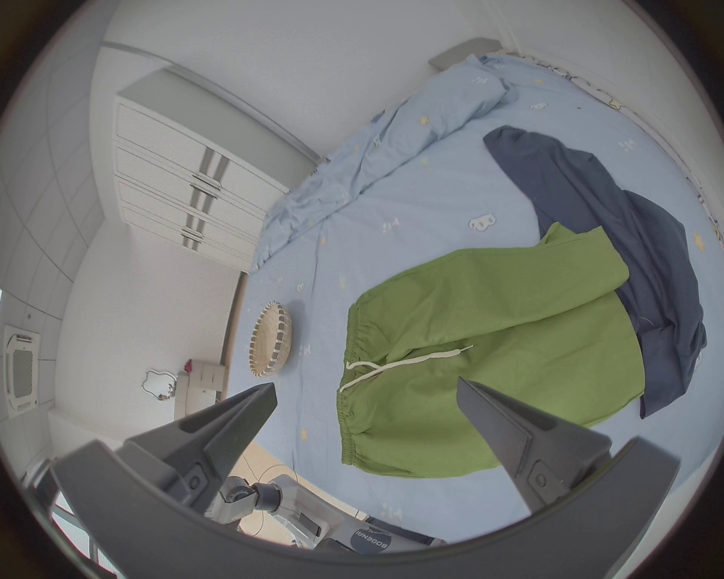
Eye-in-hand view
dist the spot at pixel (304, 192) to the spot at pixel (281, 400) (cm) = 92
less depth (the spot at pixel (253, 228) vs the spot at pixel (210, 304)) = spot at pixel (253, 228)
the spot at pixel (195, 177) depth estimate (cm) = 102
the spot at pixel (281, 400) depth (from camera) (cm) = 57
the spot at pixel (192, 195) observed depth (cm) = 116
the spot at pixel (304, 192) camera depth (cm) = 91
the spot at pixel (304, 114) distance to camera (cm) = 113
